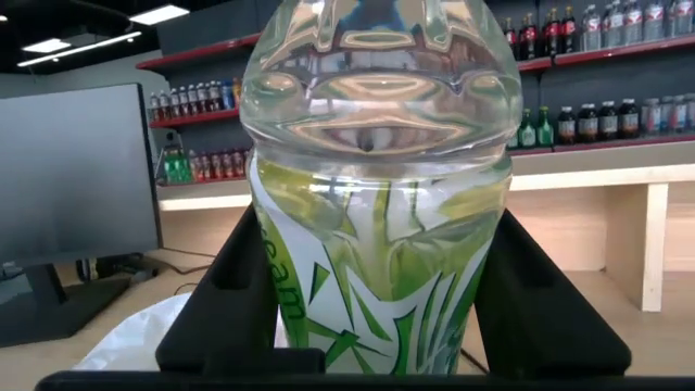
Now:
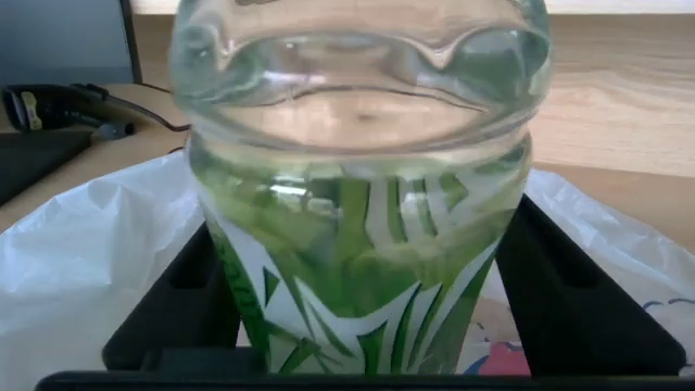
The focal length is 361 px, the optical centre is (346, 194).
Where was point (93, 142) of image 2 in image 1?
[131, 284]
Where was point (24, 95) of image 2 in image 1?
[90, 257]
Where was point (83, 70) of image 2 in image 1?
[129, 244]
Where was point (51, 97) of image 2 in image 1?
[107, 256]
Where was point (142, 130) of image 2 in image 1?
[163, 273]
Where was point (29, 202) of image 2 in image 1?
[90, 329]
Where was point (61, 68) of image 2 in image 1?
[117, 245]
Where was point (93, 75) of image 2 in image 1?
[135, 247]
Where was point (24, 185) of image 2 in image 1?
[88, 318]
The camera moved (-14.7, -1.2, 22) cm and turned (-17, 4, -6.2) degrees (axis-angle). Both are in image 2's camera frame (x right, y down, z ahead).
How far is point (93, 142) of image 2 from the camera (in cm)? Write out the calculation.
Match in image 1: (131, 284)
Lens distortion: small
With the camera's turn undone = (131, 284) rotated by (17, -4, 6.2) degrees = (97, 151)
Disparity in y = 151 - 142 = 9 px, too small to triangulate
Depth by eye ~ 48.4 cm
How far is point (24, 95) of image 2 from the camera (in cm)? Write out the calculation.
Match in image 1: (90, 257)
Lens distortion: small
With the camera's turn undone = (90, 257) rotated by (17, -4, 6.2) degrees = (49, 118)
Disparity in x = 49 - 24 = 25 px
Pixels from centre = 49 - 346 = -297 px
Depth = (focal length * move right - pixels from centre * move ahead) / disparity = (361 * (-14.7) - (-297) * 22) / 25 = (-5306.7 - (-6534)) / 25 = 1227.3 / 25 = 49.1 cm
